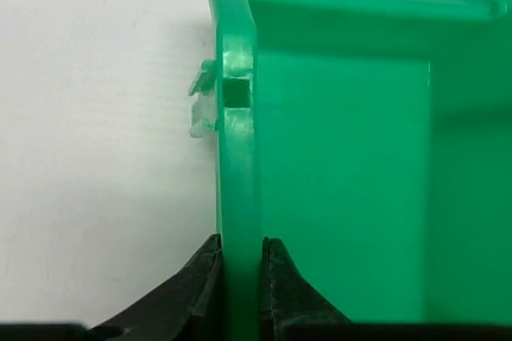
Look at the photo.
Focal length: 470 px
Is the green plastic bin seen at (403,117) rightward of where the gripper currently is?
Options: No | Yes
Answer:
Yes
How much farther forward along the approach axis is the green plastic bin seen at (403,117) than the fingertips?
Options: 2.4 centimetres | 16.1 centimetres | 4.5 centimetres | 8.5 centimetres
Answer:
8.5 centimetres
